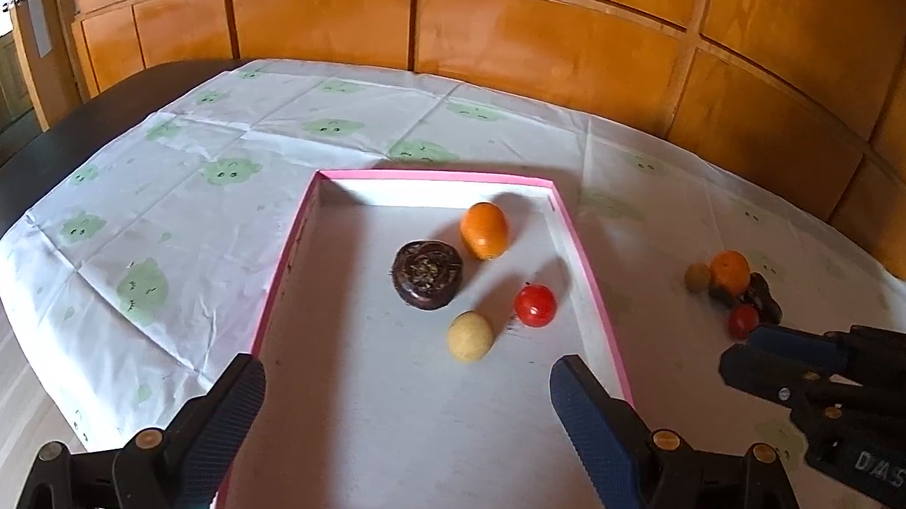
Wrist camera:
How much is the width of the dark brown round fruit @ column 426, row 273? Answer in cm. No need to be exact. around 4 cm
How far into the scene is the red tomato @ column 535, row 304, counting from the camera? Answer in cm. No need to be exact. around 21 cm
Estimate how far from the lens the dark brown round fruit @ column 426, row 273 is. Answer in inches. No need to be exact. around 9 in
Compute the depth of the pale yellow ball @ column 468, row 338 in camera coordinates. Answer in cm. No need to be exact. around 20 cm
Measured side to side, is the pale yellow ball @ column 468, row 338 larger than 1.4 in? no
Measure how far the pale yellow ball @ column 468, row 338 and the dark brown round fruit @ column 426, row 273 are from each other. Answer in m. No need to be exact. around 0.05 m
